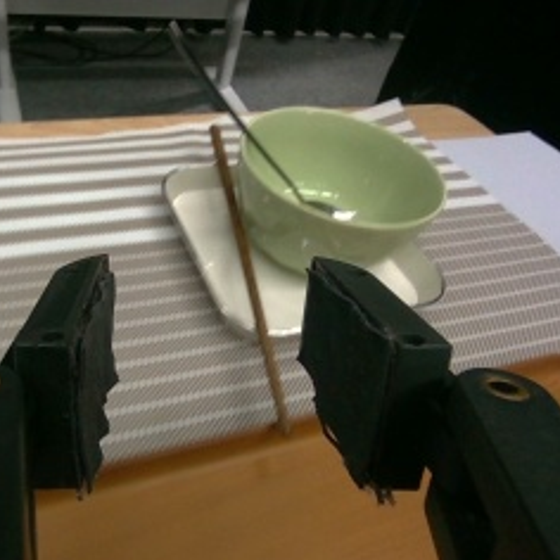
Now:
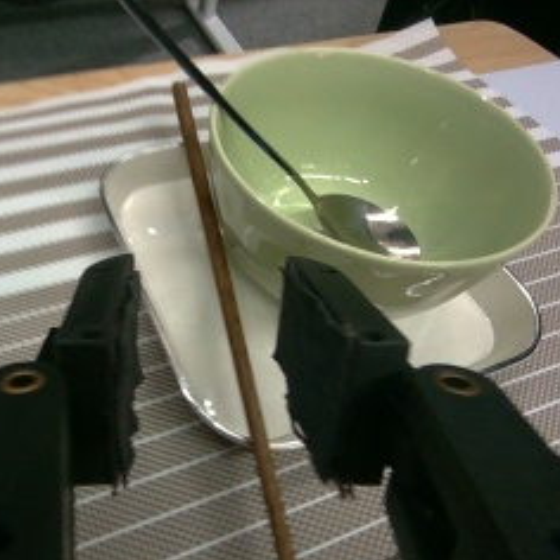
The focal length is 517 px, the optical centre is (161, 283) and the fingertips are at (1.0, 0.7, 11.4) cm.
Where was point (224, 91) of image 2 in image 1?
[248, 129]
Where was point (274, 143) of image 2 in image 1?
[281, 165]
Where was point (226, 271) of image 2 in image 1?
[245, 244]
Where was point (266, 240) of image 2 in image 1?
[280, 222]
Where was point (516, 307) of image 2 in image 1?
[428, 274]
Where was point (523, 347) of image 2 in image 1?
[432, 297]
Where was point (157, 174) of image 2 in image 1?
[200, 183]
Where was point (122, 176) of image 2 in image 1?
[177, 181]
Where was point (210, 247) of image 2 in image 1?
[234, 229]
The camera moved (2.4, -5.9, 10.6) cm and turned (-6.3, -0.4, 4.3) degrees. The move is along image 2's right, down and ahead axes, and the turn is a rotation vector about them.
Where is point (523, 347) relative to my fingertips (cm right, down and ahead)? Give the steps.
In image 1: (432, 297)
Lens distortion: small
With the camera's turn undone = (432, 297) rotated by (6.3, 0.4, -4.3) degrees = (436, 219)
Parallax in y = 219 - 347 = -128 px
Pixels from centre = 219 - 283 = -64 px
Depth = (focal length * move down - pixels from centre * move ahead) / parallax = (517 * (-5.9) - (-64) * 10.6) / (-128) = (-3050.3 - (-678.4)) / (-128) = -2371.9 / (-128) = 18.5 cm
Right of the camera = (x - centre x) * depth / focal length = (523 - 161) * 18.5 / 517 = 13.0 cm
Down from the camera = (y - centre y) * depth / focal length = (347 - 283) * 18.5 / 517 = 2.3 cm
Offset = (right, down, depth) - fingertips = (13.0, 2.3, 18.5) - (1.0, 0.7, 11.4) = (12.0, 1.6, 7.1) cm
Between the fingers? no
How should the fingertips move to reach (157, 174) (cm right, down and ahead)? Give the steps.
In image 1: (200, 183)
Lens distortion: small
With the camera's turn undone = (200, 183) rotated by (6.3, 0.4, -4.3) degrees = (195, 120)
Parallax in y = 120 - 174 = -54 px
Pixels from centre = 120 - 283 = -163 px
Depth = (focal length * move down - pixels from centre * move ahead) / parallax = (517 * (-5.9) - (-163) * 10.6) / (-54) = (-3050.3 - (-1727.8)) / (-54) = -1322.5 / (-54) = 24.5 cm
Right of the camera = (x - centre x) * depth / focal length = (157 - 161) * 24.5 / 517 = -0.2 cm
Down from the camera = (y - centre y) * depth / focal length = (174 - 283) * 24.5 / 517 = -5.2 cm
Offset = (right, down, depth) - fingertips = (-0.2, -5.2, 24.5) - (1.0, 0.7, 11.4) = (-1.2, -5.9, 13.1) cm
Between the fingers? no
